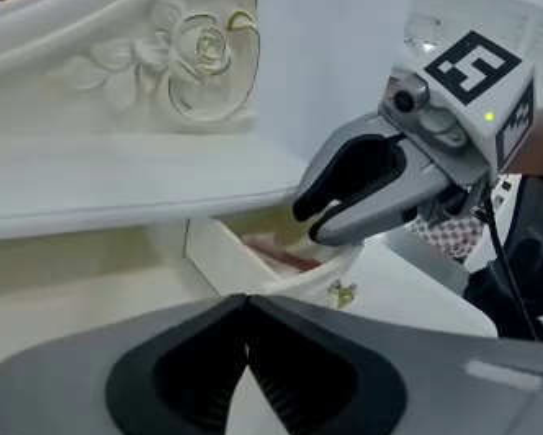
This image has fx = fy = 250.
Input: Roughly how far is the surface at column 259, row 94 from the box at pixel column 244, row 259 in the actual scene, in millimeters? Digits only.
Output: 249
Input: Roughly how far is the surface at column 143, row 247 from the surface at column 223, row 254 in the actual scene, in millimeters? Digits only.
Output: 99
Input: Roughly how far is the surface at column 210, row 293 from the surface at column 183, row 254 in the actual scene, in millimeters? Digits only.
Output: 43
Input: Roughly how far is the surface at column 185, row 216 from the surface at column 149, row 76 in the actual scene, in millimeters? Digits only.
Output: 151
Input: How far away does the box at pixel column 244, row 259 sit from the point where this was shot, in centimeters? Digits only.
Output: 16.8
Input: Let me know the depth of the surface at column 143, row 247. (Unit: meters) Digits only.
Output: 0.226
